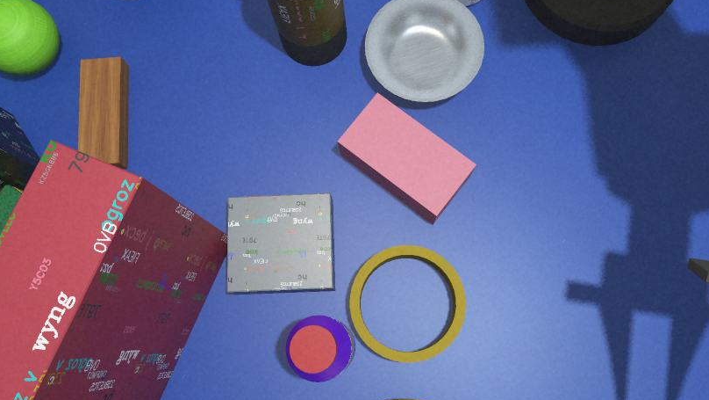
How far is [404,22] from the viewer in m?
0.57

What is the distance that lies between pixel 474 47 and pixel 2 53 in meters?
0.40

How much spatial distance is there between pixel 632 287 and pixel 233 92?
378mm

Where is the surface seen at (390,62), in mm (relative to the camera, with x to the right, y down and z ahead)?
(32, -121, 565)

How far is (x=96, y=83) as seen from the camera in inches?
21.91

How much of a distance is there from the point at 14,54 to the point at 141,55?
0.334ft

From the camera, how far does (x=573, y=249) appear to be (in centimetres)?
52.9

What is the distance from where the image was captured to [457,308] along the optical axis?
49.9 centimetres

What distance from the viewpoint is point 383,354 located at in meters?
0.49

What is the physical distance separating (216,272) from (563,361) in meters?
0.29

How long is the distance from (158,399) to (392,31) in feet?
1.20

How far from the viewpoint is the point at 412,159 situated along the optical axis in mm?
510

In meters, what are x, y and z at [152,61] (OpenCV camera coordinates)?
(-0.183, -0.126, 0.581)

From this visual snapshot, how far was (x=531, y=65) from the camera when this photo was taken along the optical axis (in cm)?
56.5

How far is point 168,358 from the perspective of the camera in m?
0.50

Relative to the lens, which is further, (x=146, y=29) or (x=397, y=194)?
(x=146, y=29)

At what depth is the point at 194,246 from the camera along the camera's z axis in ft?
1.49

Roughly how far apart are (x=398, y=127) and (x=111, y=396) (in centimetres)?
28.6

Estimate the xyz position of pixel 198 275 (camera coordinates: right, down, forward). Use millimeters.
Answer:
(-119, 58, 489)
